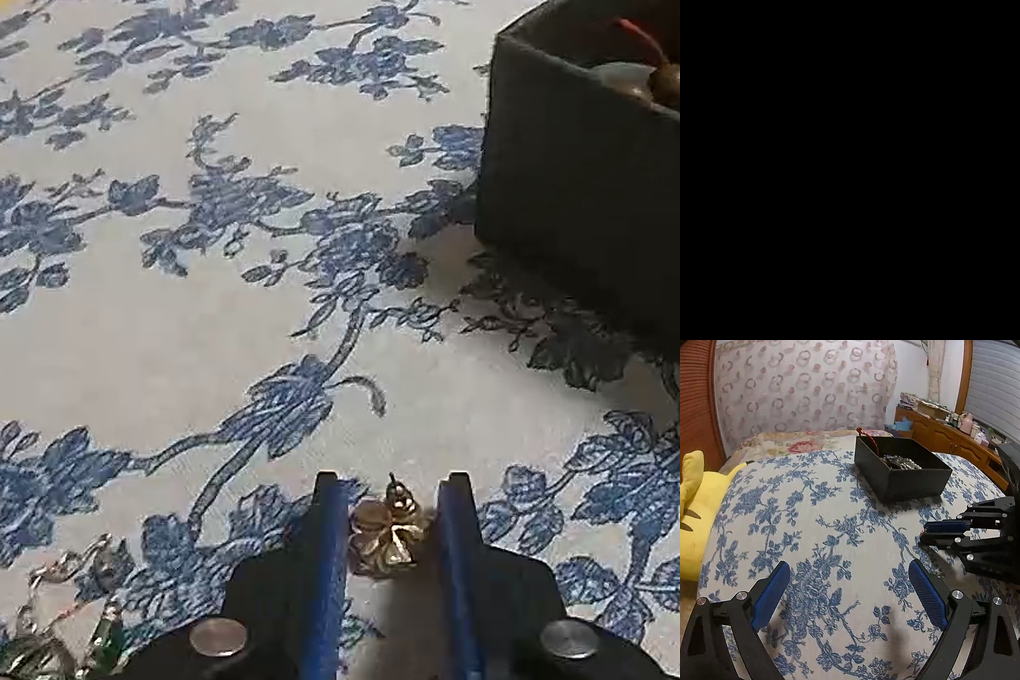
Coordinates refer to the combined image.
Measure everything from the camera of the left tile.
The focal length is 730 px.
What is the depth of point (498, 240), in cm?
16.7
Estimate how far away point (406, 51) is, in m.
0.232
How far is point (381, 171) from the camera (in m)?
0.191
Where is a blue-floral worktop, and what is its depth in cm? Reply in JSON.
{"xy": [160, 256], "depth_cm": 17.2}
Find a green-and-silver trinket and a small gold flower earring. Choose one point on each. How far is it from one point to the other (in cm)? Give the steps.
Green-and-silver trinket: pixel (50, 648), depth ≈ 11.1 cm
Small gold flower earring: pixel (388, 536), depth ≈ 12.5 cm
Difference across the image ≈ 6.4 cm
Depth difference = 12.5 - 11.1 = 1.4 cm
Total distance = √(difference across the image² + depth difference²) = √(6.4² + 1.4²) = 6.6 cm
